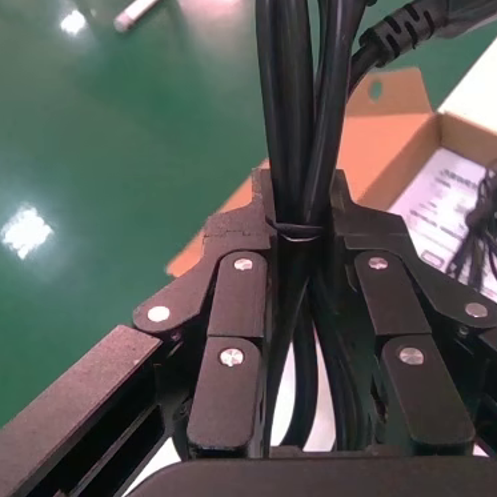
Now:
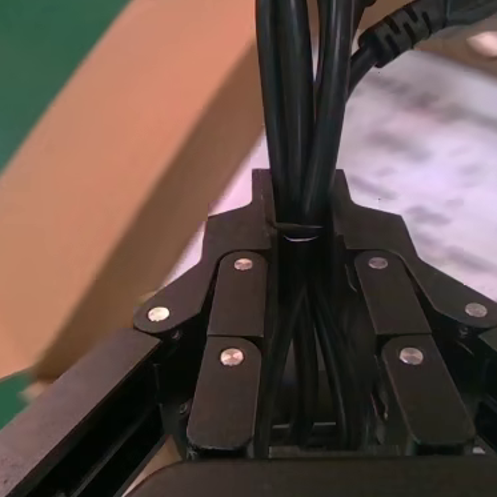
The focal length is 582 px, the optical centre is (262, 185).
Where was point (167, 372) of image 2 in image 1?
on the gripper
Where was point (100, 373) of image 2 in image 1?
on the gripper
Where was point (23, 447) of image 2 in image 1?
on the gripper
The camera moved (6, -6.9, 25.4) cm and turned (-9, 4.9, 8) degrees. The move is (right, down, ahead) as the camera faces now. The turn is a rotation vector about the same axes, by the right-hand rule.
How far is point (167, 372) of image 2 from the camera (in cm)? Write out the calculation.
Match in image 1: it moves with the camera, so can't triangulate
Depth ~ 10.3 cm
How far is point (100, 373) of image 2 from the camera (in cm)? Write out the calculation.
Match in image 1: it moves with the camera, so can't triangulate
Depth ~ 9.3 cm
